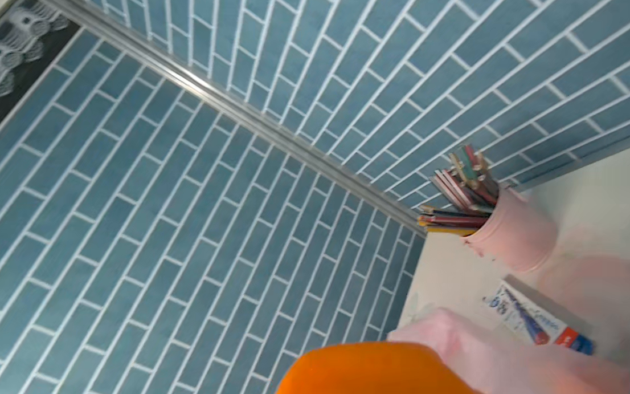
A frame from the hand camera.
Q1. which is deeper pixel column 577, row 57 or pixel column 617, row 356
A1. My answer is pixel column 577, row 57.

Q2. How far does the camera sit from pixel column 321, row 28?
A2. About 63.5 cm from the camera.

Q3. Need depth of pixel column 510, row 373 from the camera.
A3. Somewhere near 22.4 cm.

